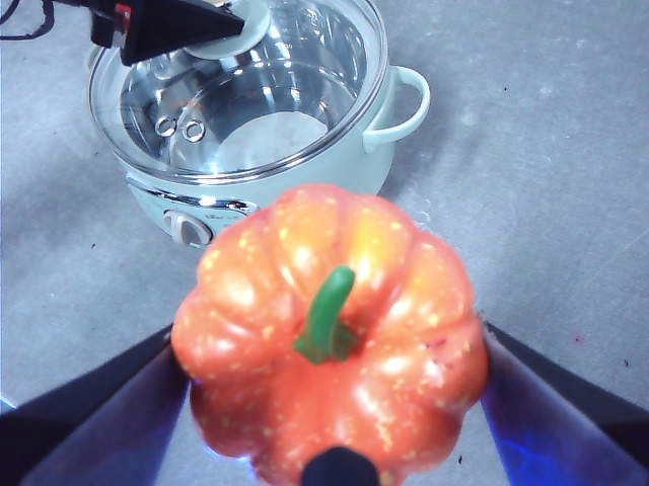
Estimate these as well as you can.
What's the z-distance of the spot at pixel (128, 289) from the camera? Round it.
Answer: 0.44 metres
What distance separates the pumpkin at (331, 344) from the camera? Round it.
Answer: 0.10 metres
distance the spot at pixel (553, 326) and the spot at pixel (241, 383)
Round it.
Answer: 0.34 metres
